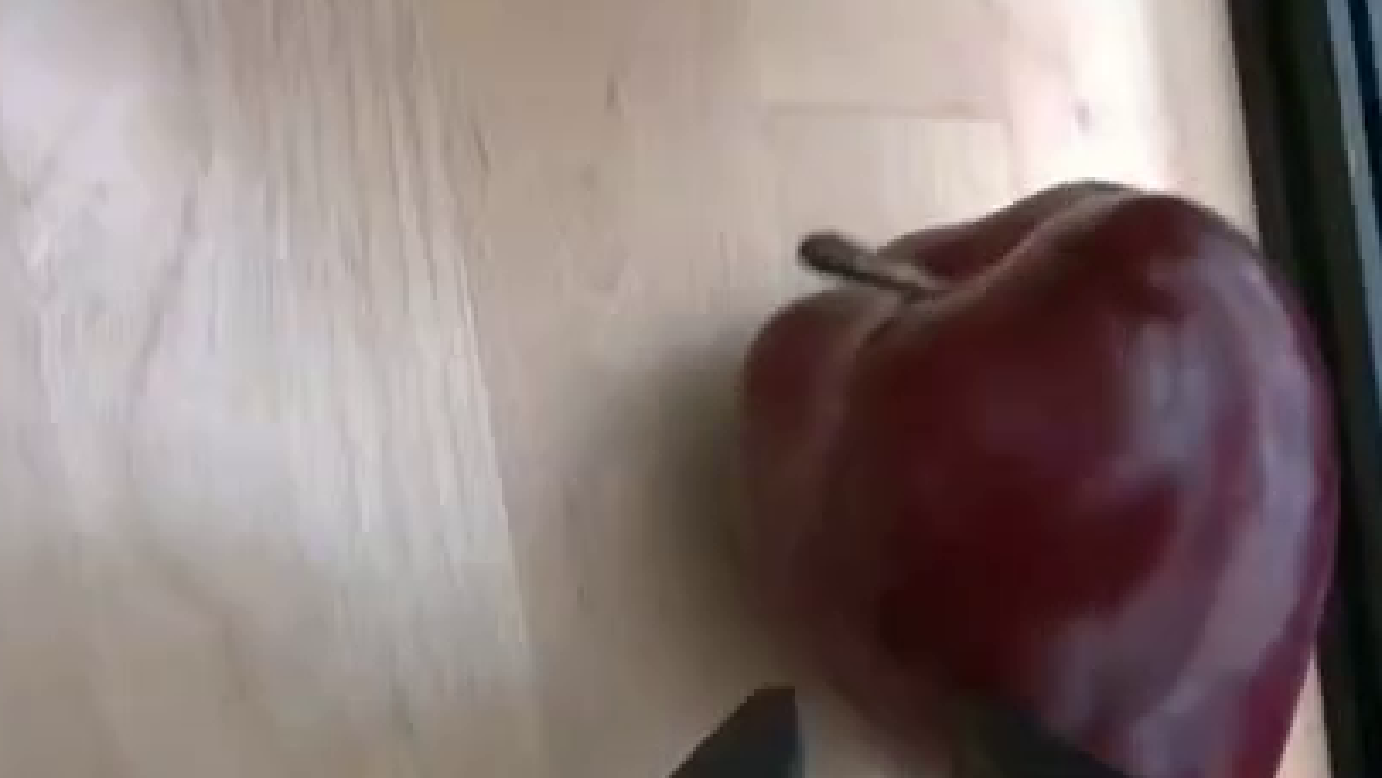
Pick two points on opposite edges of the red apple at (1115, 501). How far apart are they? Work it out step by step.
Actual size ≈ 6.8 cm
Edges: (745, 459), (1331, 527)
Size in pixels = sqrt((1331 - 745)^2 + (527 - 459)^2) = 590 px
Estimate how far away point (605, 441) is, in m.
0.148
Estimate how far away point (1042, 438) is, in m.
0.112
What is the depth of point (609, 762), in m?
0.147
